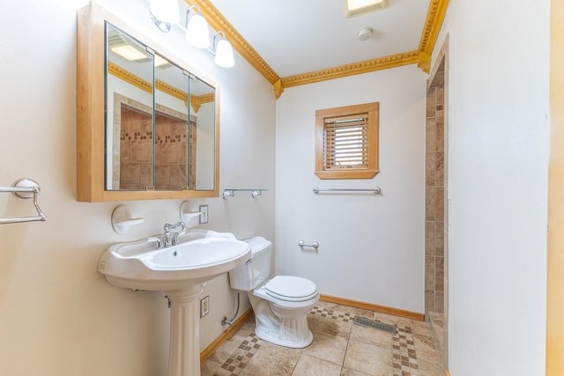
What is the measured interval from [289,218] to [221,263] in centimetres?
154

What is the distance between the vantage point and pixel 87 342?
3.13 ft

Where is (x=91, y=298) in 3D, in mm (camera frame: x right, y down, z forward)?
(-792, 457, 964)

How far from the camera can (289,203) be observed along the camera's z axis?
2.52 metres

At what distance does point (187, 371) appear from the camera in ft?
3.81

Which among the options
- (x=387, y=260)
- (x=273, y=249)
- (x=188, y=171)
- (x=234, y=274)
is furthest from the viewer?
(x=273, y=249)

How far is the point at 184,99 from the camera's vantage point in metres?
1.41

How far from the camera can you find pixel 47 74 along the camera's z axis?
33.2 inches

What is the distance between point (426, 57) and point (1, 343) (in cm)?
290

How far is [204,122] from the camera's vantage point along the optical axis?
1544mm

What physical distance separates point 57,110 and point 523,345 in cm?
166

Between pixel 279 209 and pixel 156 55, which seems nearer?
pixel 156 55

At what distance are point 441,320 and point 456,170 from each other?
1331 millimetres

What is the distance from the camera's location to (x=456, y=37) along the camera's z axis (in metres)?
1.22

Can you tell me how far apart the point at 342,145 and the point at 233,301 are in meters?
1.74

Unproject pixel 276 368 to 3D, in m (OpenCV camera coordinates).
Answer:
(-0.04, 1.16, 1.49)

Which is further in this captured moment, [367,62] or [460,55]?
[367,62]

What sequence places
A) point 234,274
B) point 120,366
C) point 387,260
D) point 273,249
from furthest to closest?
point 273,249, point 387,260, point 234,274, point 120,366

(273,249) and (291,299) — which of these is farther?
(273,249)

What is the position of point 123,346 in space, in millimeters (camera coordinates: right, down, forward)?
(-741, 743, 1087)

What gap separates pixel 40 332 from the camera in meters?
0.82

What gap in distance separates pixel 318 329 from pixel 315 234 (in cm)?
85

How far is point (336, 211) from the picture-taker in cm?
231
